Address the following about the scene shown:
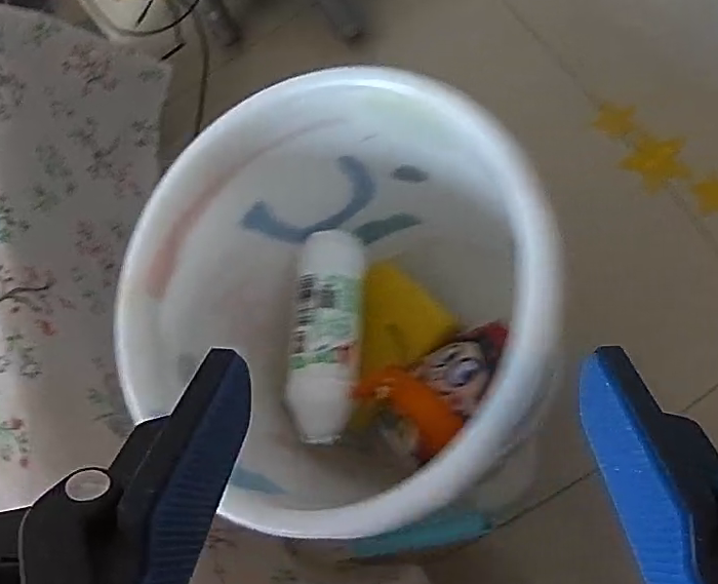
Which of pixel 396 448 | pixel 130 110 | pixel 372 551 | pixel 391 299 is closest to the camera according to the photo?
pixel 396 448

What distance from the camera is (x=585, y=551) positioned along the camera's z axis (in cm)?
44.8

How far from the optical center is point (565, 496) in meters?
0.47

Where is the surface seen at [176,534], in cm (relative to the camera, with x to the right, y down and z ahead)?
(-2.5, 3.3, 7.9)

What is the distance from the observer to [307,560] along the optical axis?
39.3cm

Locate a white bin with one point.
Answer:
(517, 236)

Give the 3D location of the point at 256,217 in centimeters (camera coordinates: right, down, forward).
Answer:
(-5.4, -3.8, 32.9)

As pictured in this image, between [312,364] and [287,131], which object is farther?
[312,364]

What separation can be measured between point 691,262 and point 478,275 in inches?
8.60

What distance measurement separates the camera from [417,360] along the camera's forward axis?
32.0cm

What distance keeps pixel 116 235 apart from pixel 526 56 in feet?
1.39

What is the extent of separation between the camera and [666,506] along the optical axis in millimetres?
72

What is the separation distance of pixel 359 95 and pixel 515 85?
37.2cm

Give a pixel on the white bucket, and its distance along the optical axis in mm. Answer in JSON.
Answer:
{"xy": [343, 287], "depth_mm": 344}

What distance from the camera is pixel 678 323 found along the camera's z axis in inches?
18.45

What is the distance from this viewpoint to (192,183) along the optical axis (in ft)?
0.94

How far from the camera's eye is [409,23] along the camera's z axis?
0.65 metres

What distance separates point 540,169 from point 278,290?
0.986 ft

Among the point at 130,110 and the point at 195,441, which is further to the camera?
the point at 130,110
